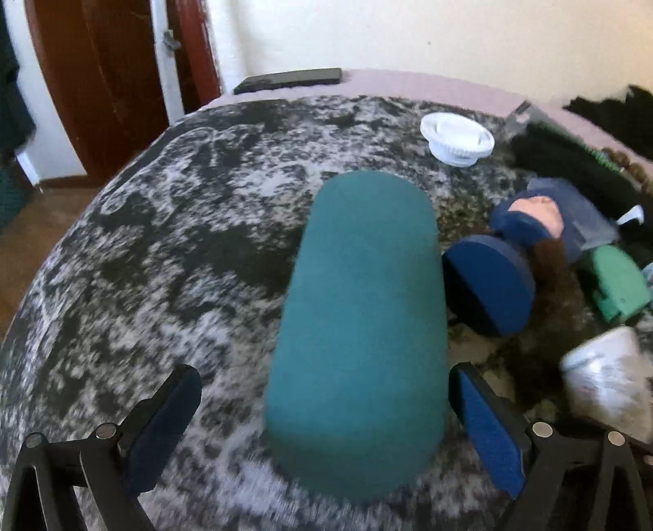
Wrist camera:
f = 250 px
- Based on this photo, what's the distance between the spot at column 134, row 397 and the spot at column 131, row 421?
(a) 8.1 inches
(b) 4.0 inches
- b
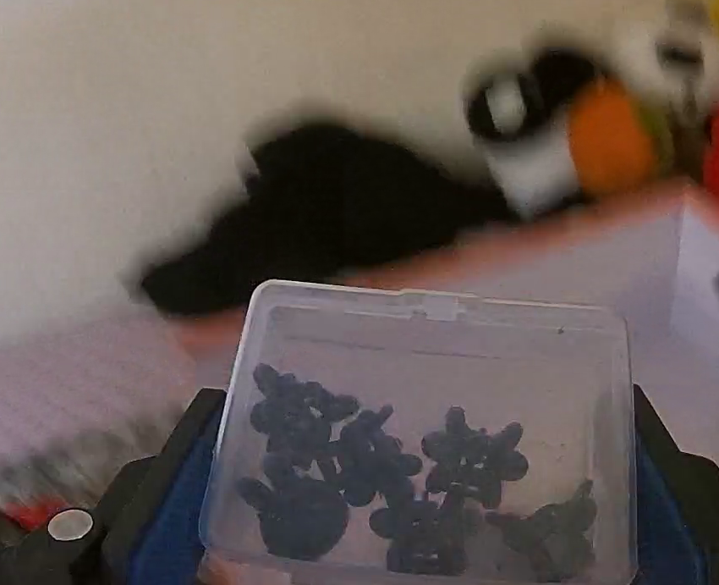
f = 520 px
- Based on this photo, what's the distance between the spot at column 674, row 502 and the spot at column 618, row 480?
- 0.5 inches
